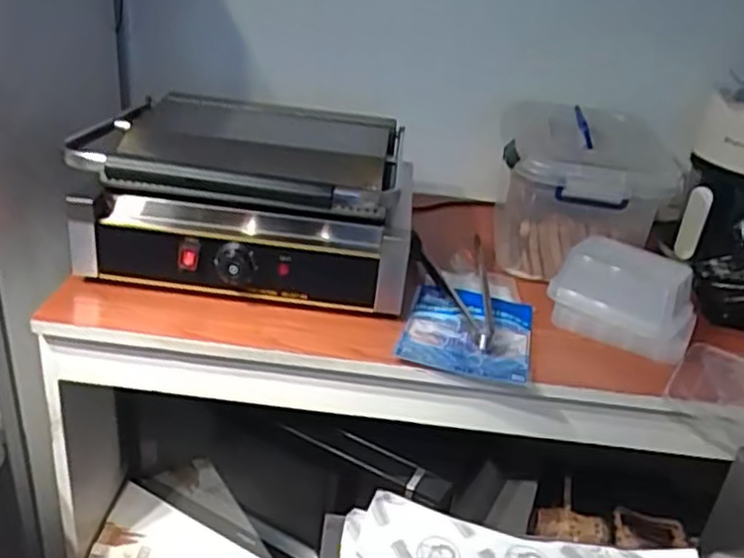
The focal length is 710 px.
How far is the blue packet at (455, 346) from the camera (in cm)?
91.8
